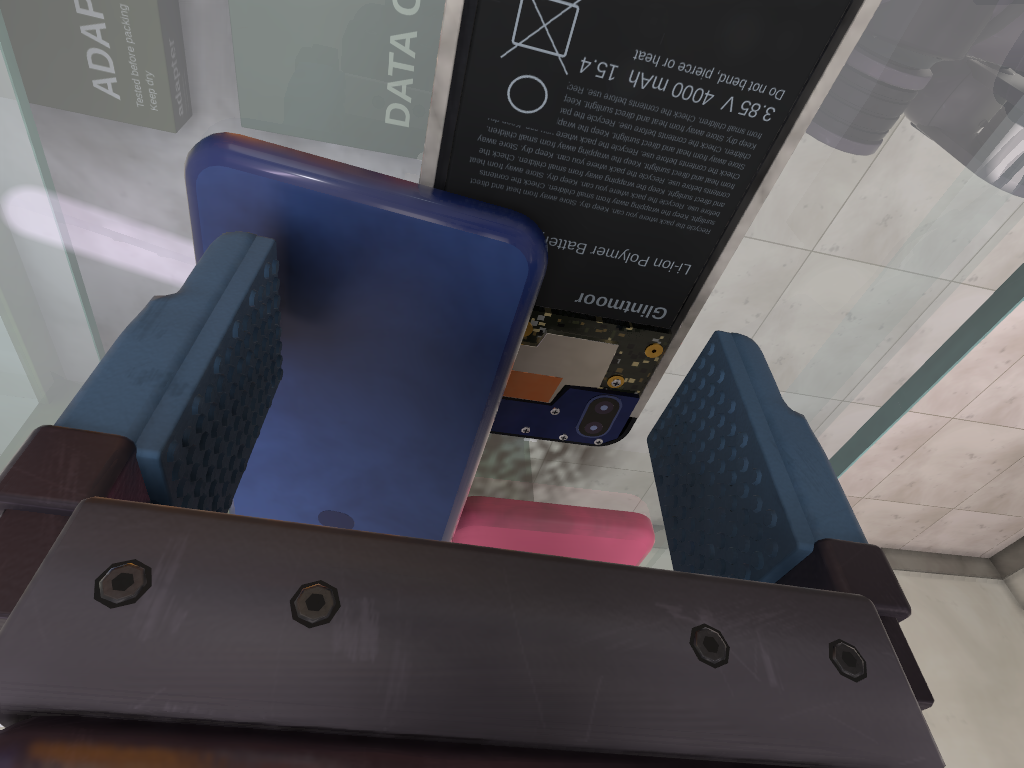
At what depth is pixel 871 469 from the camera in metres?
1.93

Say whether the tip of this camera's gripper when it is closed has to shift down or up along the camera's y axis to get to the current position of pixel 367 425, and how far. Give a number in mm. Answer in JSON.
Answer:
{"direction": "down", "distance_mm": 18}

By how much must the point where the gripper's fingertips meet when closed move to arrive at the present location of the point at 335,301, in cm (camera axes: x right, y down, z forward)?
(-3.6, -1.2, 0.4)

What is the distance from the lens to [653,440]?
14.6 centimetres

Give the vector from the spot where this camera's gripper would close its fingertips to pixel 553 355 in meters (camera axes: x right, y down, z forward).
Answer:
(0.016, -0.001, 0.026)

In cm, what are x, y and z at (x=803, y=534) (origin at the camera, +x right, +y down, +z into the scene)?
(4.5, 2.3, 9.1)

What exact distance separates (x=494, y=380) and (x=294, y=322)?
50 mm

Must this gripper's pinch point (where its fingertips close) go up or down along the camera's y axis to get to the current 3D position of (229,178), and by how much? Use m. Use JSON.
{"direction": "up", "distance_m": 0.034}

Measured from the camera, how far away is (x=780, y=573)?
9.5 cm

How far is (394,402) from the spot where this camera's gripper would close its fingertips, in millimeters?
38

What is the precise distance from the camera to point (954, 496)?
2068 mm

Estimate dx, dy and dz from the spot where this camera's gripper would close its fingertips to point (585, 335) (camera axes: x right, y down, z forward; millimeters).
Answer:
(24, -6, 23)

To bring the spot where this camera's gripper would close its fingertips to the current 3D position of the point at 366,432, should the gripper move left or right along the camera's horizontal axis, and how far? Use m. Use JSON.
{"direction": "left", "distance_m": 0.036}

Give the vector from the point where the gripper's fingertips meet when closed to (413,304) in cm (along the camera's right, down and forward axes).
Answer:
(-1.8, -1.1, 0.3)

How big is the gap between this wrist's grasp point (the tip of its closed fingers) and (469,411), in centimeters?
3.0

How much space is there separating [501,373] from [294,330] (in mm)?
51

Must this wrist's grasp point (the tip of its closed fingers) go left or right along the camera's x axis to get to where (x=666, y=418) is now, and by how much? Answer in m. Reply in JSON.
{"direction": "right", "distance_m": 0.042}

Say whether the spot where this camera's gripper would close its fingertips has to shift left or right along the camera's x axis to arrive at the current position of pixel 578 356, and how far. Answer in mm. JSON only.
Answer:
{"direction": "right", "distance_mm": 23}

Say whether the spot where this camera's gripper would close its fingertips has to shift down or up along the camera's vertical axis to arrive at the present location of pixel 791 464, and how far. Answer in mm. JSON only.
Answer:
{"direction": "down", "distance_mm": 21}

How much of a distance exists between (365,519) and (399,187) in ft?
0.38
